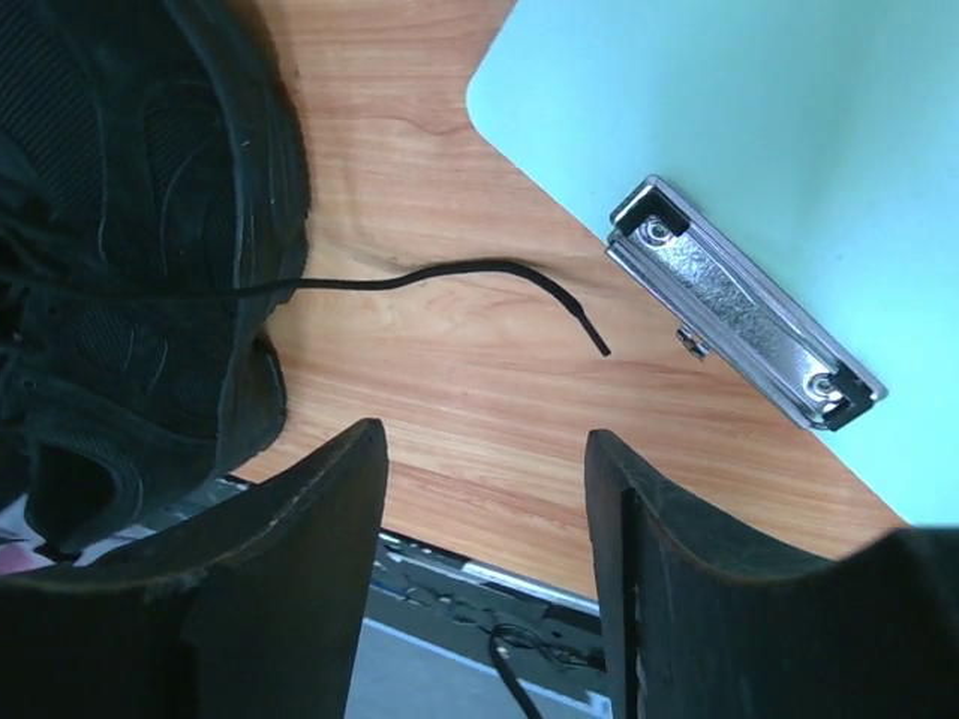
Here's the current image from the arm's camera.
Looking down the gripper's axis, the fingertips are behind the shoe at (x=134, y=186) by 9 centimeters.
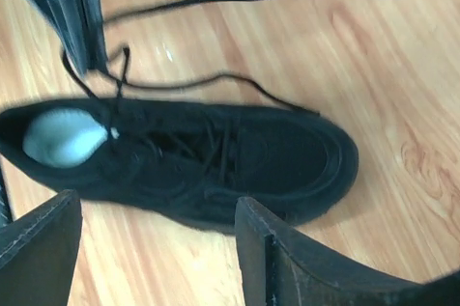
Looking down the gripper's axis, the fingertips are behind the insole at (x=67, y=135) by 16 centimeters.
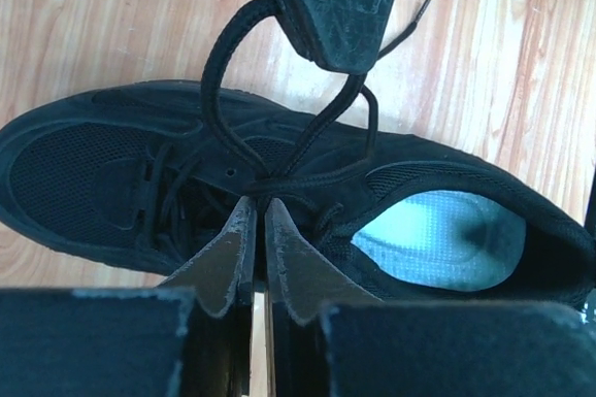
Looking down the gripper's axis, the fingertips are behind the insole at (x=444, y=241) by 3 centimeters.
